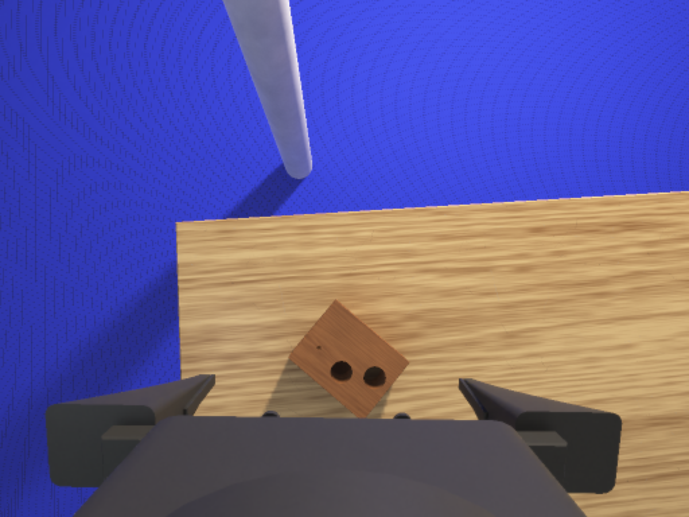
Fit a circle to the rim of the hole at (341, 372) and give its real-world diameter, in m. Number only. 0.023
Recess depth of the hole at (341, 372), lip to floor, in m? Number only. 0.039
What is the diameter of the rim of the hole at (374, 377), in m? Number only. 0.023
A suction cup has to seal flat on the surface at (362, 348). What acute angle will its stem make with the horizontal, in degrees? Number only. 90
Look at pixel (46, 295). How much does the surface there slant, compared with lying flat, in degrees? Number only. 0
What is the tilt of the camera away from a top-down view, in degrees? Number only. 5
